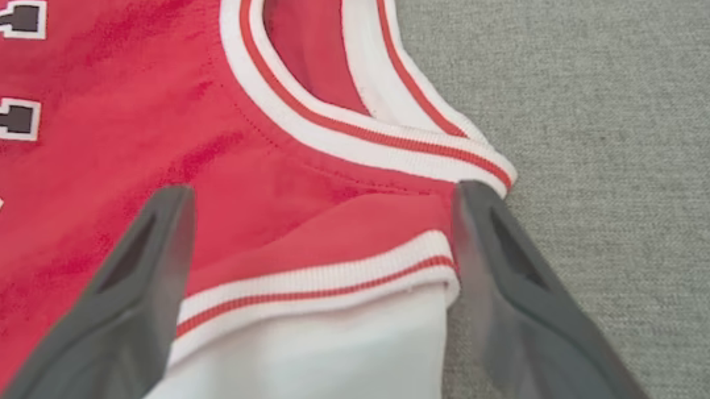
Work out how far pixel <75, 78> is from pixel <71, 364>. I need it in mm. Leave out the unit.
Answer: 158
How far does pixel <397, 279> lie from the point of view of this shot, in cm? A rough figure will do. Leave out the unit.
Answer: 13
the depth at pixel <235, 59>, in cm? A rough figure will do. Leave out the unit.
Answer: 21
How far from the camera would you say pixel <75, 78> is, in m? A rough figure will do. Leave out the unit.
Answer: 0.21
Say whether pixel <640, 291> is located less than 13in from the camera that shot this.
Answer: Yes
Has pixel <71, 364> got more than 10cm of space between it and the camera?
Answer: No
